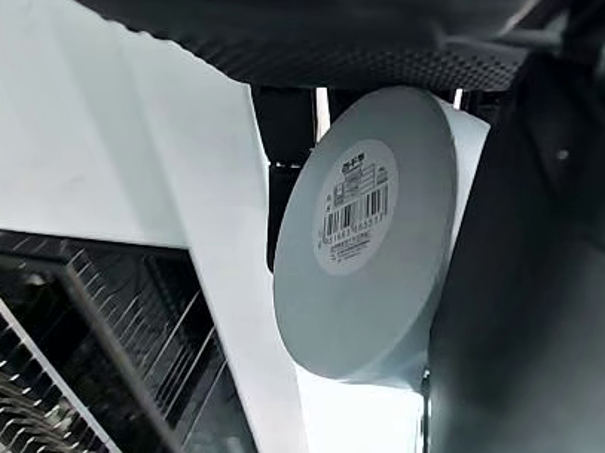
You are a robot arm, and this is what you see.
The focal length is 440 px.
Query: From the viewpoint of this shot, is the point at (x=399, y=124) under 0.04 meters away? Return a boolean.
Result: false
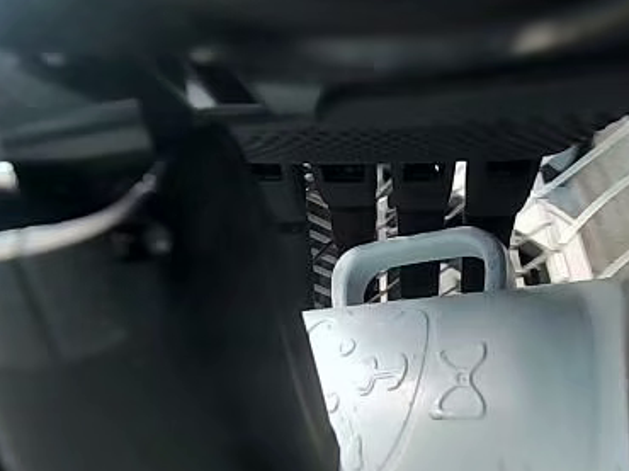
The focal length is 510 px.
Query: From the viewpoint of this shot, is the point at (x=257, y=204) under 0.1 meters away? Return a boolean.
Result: true
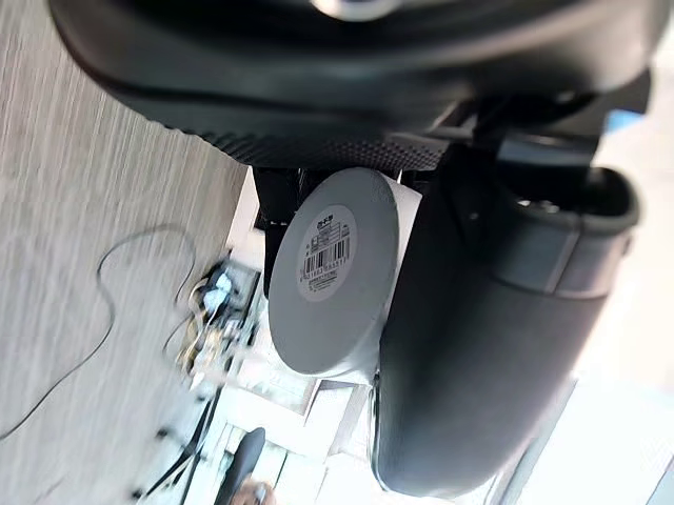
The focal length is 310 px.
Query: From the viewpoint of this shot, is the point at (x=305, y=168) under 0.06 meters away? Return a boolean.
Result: false
